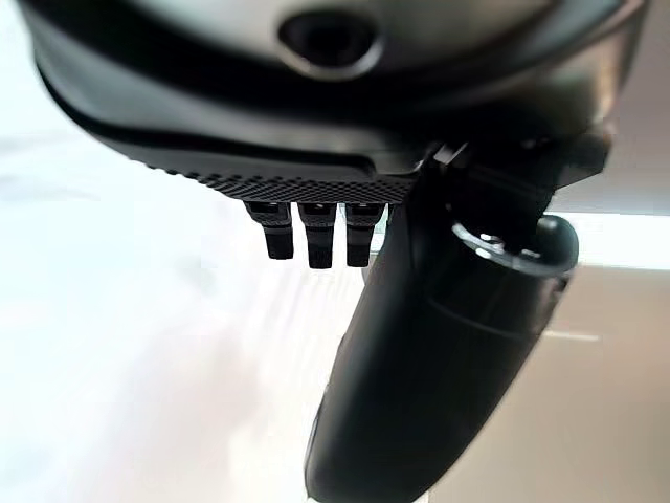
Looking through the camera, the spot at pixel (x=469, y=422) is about 66 mm away.
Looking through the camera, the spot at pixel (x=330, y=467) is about 79 mm away.
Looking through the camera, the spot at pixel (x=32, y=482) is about 148 mm away.
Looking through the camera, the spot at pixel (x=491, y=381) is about 62 mm away.
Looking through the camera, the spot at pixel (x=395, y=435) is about 69 mm away.
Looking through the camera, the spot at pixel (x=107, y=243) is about 183 mm away.
